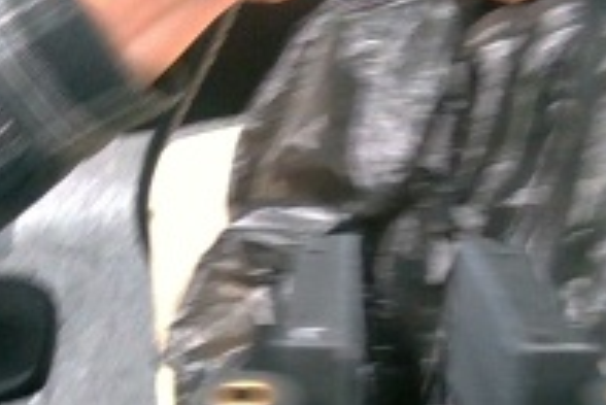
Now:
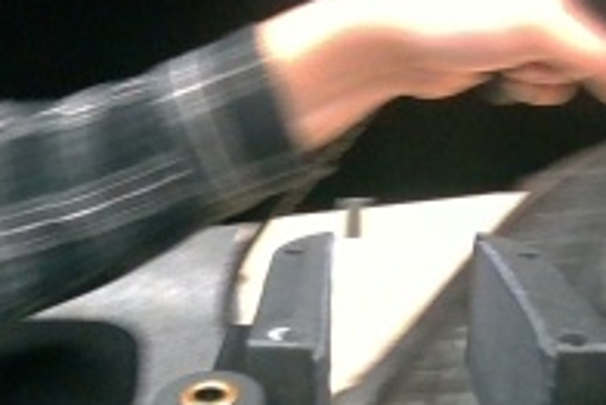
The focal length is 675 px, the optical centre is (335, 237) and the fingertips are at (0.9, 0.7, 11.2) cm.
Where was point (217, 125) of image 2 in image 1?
[26, 68]
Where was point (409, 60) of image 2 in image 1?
out of view
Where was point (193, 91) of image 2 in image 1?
out of view
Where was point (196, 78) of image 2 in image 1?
out of view
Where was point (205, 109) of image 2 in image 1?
[9, 52]
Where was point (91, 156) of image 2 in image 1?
out of view
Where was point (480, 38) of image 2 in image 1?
out of view
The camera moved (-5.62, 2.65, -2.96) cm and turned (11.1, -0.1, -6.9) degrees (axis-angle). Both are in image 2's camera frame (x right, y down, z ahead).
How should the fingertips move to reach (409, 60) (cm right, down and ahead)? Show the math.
In image 1: out of view, so can't triangulate
Depth by eye ≈ 28.8 cm
Right of the camera = (x − centre x) × depth ÷ focal length = (409 − 335) × 28.8 ÷ 675 = 3.2 cm
Down from the camera = (y − centre y) × depth ÷ focal length = (60 − 237) × 28.8 ÷ 675 = -7.6 cm
From the fingertips = (right, down, depth) − fingertips = (3.2, -7.6, 28.8) − (0.9, 0.7, 11.2) = (2.3, -8.3, 17.6) cm
Between the fingers? no
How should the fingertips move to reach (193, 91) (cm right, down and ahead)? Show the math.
In image 1: out of view, so can't triangulate
Depth by eye ≈ 30.0 cm
Right of the camera = (x − centre x) × depth ÷ focal length = (193 − 335) × 30.0 ÷ 675 = -6.3 cm
Down from the camera = (y − centre y) × depth ÷ focal length = (91 − 237) × 30.0 ÷ 675 = -6.5 cm
From the fingertips = (right, down, depth) − fingertips = (-6.3, -6.5, 30.0) − (0.9, 0.7, 11.2) = (-7.2, -7.2, 18.8) cm
Between the fingers? no
